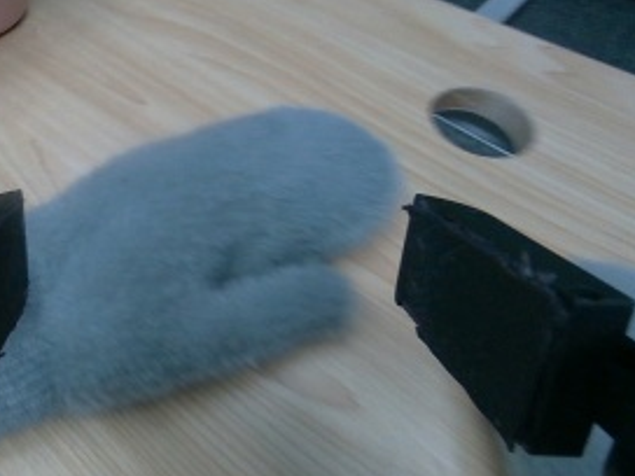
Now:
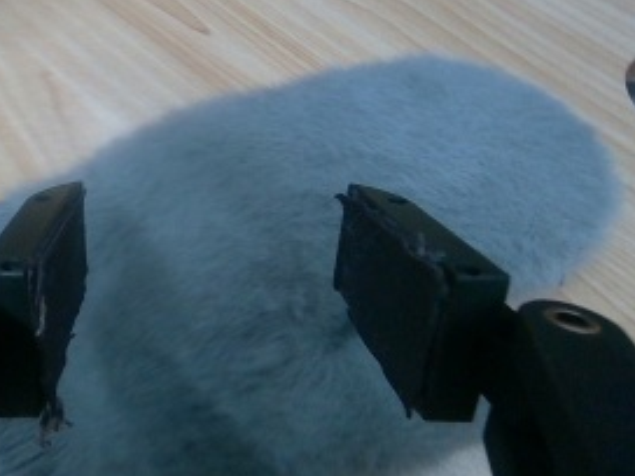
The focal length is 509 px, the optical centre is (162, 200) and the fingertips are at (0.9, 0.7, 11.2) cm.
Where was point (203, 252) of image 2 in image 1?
[133, 252]
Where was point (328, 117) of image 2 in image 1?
[208, 150]
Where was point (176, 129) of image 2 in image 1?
[114, 166]
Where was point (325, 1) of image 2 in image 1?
[226, 73]
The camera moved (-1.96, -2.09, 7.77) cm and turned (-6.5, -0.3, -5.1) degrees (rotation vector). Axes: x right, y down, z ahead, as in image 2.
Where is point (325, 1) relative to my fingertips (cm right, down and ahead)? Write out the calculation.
Same point in image 1: (226, 73)
Lens distortion: small
Without the rotation = (226, 73) rotated by (6.5, 0.3, 5.1) degrees = (245, 16)
Shift in x = 245 - 325 = -80 px
Pixels from centre = 245 - 162 = 83 px
Depth = (focal length * move right - pixels from centre * move ahead) / shift = (509 * (-1.96) - 83 * 7.77) / (-80) = (-997.64 - 644.91) / (-80) = -1642.55 / (-80) = 20.5 cm
Right of the camera = (x - centre x) * depth / focal length = (325 - 162) * 20.5 / 509 = 6.6 cm
Down from the camera = (y - centre y) * depth / focal length = (1 - 200) * 20.5 / 509 = -8.0 cm
From the fingertips = (right, down, depth) - fingertips = (6.6, -8.0, 20.5) - (0.9, 0.7, 11.2) = (5.7, -8.7, 9.3) cm
Between the fingers? no
